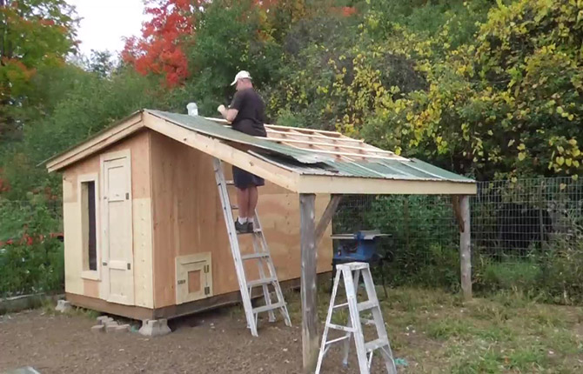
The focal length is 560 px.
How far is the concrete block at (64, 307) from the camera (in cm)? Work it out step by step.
Edge pixels: (55, 307), (72, 307)
Actual size ~ 24.8 cm
Size in pixels = 72 - 55 = 17 px
Depth = focal length * actual size / size in pixels = 560 * 24.8 / 17 = 816.9 cm
